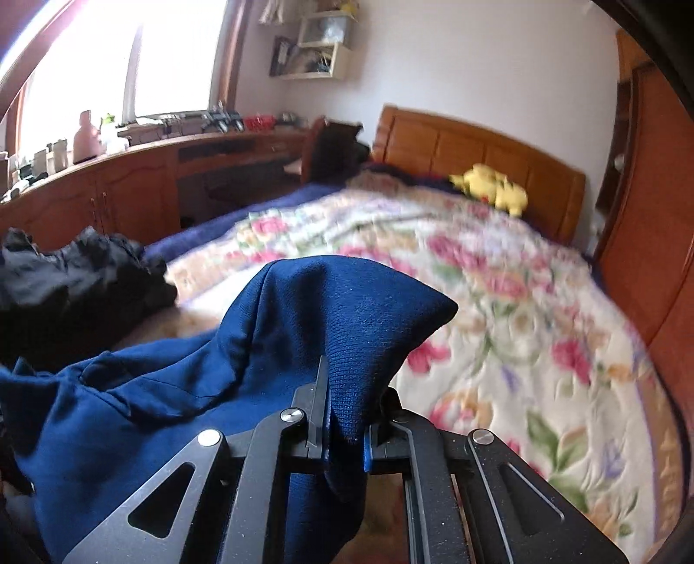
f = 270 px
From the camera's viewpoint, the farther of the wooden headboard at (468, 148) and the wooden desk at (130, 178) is the wooden headboard.
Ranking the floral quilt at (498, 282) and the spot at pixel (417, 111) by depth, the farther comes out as the spot at pixel (417, 111).
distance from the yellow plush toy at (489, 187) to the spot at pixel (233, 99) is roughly 175 centimetres
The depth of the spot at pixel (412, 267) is 67 centimetres.
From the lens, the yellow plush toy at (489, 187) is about 120 centimetres away.
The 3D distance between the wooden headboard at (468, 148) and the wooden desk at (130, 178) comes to 175 centimetres.
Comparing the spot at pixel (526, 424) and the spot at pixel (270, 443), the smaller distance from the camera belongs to the spot at pixel (270, 443).
